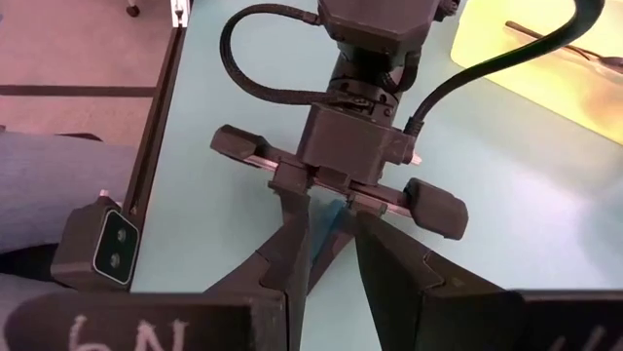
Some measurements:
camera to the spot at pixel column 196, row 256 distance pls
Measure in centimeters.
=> Close to 24.5 centimetres.
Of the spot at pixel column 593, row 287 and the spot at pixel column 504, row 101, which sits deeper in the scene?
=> The spot at pixel column 504, row 101 is further.
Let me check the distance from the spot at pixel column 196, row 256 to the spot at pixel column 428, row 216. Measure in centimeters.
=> ~17.5 centimetres
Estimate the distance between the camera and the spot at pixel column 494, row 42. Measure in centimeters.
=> Around 35.3 centimetres.
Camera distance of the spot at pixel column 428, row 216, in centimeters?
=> Its depth is about 21.1 centimetres.
